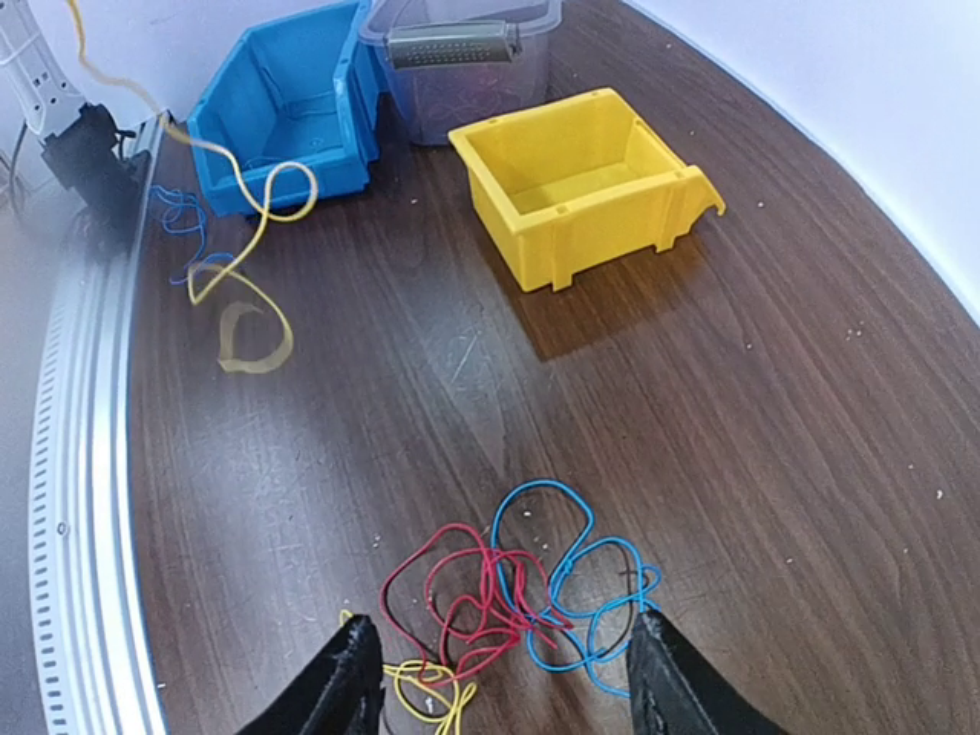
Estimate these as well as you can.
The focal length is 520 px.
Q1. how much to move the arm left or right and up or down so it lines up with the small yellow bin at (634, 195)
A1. right 8 cm / up 6 cm

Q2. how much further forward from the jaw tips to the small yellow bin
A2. 27 cm

